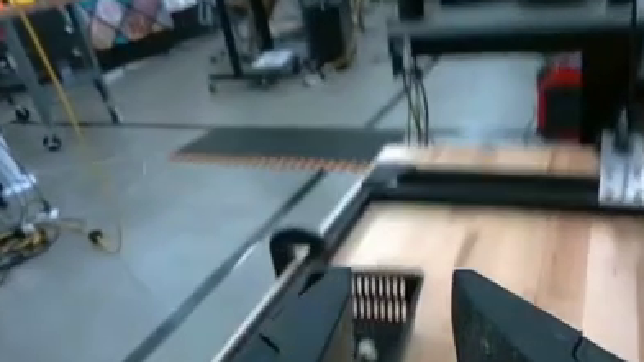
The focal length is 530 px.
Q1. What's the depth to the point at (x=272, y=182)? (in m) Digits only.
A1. 2.847

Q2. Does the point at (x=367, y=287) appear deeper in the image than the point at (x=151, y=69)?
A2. no

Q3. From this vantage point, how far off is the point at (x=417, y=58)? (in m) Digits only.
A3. 1.015

